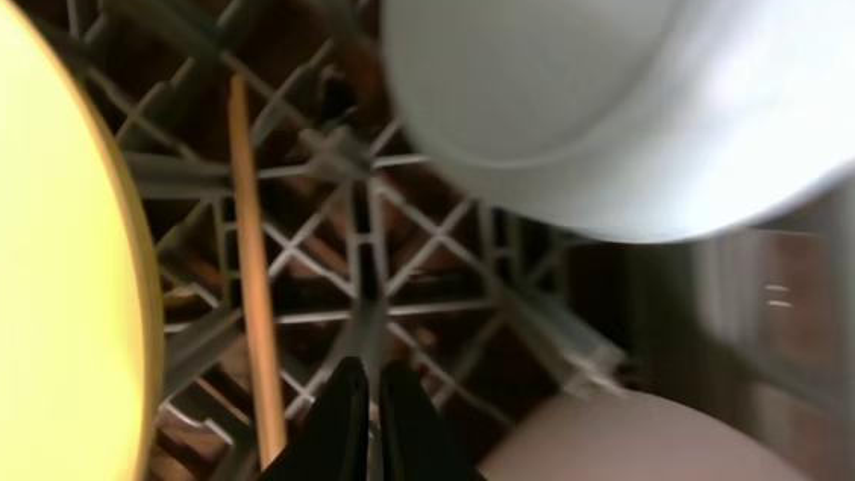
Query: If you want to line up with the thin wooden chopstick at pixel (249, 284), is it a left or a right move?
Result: left
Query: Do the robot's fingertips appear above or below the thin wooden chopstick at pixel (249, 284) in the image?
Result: below
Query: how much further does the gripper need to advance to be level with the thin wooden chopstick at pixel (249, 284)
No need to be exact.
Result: 3 in
